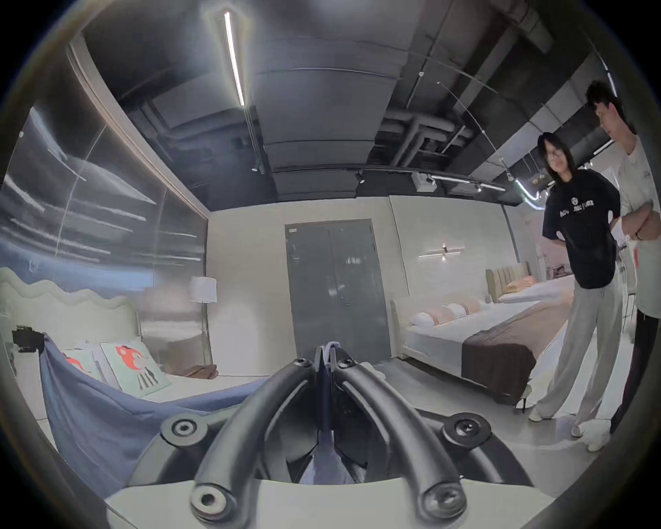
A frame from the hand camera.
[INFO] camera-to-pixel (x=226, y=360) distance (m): 2.51
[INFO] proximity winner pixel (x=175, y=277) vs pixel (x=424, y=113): pixel (x=175, y=277)
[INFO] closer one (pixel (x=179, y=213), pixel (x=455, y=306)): pixel (x=179, y=213)
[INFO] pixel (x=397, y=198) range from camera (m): 3.41
